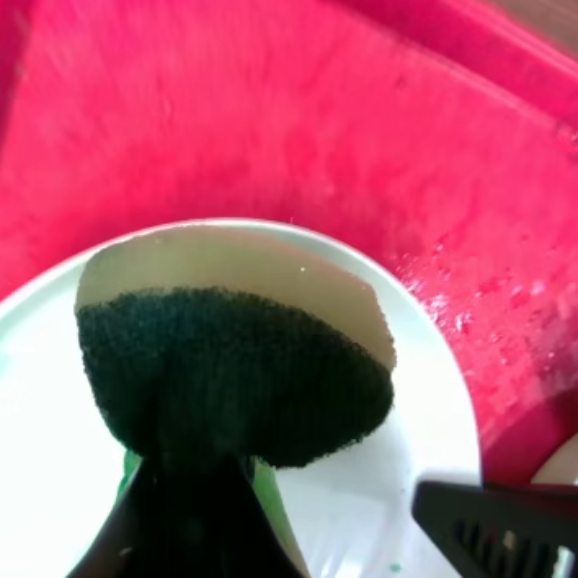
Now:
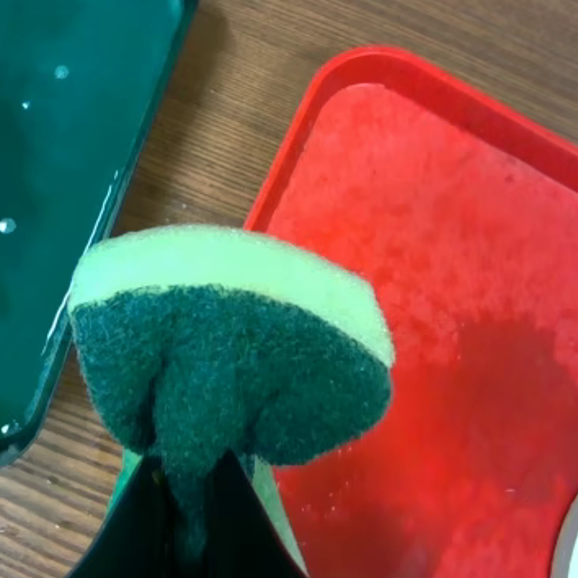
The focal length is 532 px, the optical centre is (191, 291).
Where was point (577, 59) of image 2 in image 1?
out of view
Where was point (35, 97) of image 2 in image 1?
out of view
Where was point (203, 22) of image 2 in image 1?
out of view
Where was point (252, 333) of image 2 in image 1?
moved
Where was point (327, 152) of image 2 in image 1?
[72, 75]
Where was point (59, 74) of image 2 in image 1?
out of view
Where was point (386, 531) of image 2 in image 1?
out of view
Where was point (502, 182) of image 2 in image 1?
[390, 87]
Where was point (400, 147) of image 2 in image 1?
[216, 45]
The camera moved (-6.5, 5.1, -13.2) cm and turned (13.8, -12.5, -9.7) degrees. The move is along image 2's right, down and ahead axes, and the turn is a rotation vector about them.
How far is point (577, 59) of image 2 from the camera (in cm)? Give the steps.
Match in image 1: out of view, so can't triangulate
Depth ~ 32.1 cm
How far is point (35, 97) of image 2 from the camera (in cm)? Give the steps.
Match in image 1: out of view, so can't triangulate
Depth ~ 26.3 cm
